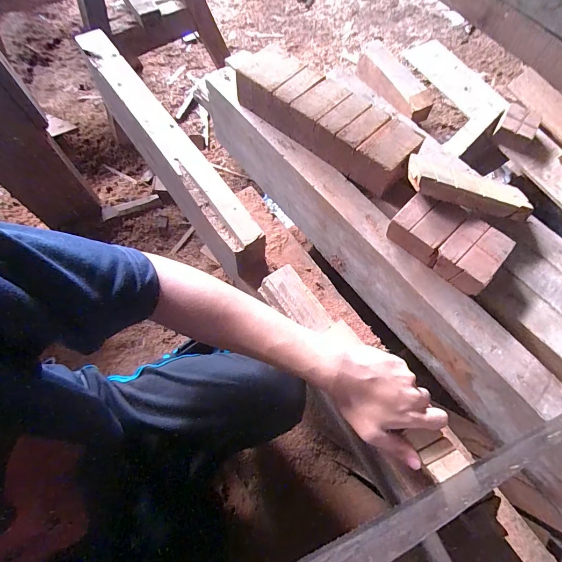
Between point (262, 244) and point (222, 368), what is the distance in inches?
6.91

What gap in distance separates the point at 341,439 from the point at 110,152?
3.641 ft

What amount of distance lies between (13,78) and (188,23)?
1.901 feet

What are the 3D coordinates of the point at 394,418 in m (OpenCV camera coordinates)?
(0.111, 0.135, 0.336)

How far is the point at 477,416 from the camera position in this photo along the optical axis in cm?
50.2

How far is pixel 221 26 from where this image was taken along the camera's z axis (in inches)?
55.18

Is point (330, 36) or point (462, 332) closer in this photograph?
point (462, 332)

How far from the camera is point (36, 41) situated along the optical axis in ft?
4.726

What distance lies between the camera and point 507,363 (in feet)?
1.359

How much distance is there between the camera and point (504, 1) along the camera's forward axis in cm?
85.1

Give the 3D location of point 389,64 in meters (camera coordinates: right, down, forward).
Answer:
(0.349, -0.698, 1.107)

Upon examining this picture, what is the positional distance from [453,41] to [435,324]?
1.458 m

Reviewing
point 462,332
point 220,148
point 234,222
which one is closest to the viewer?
point 462,332

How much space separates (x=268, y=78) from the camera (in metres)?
0.502

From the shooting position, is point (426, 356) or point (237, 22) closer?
point (426, 356)

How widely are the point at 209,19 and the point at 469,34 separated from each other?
1080 mm

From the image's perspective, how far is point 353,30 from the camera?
4.520 feet

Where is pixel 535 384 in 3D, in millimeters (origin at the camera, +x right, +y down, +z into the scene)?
(300, 122, 404)

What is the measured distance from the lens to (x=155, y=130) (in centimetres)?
55.2

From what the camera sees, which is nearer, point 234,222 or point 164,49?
point 234,222

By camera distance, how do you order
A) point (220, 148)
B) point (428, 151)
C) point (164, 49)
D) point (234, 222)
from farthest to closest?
point (164, 49)
point (220, 148)
point (428, 151)
point (234, 222)

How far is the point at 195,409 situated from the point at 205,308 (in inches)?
6.14

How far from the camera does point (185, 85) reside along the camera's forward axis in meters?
1.270
